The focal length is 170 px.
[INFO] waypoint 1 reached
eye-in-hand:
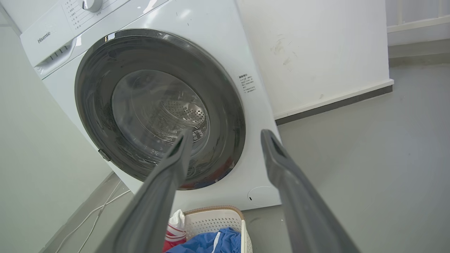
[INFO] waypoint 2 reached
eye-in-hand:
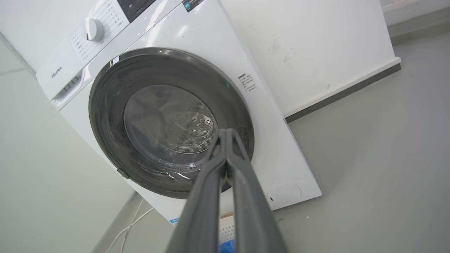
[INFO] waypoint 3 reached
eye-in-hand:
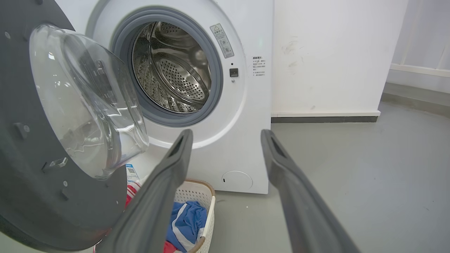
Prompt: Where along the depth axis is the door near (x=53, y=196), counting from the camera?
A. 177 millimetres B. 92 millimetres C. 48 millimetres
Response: A

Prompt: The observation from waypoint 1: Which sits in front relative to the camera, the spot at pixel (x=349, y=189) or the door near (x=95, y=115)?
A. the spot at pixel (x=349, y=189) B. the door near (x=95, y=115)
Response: B

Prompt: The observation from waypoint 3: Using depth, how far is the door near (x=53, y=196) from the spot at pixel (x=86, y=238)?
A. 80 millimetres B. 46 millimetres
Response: A

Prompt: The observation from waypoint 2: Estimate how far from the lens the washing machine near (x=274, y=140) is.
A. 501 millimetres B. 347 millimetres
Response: A

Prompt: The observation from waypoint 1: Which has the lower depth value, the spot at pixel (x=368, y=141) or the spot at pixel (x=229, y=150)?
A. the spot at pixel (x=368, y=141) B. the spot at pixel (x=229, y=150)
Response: B

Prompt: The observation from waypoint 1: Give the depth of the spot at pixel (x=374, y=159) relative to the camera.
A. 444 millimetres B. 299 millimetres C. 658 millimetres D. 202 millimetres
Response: C

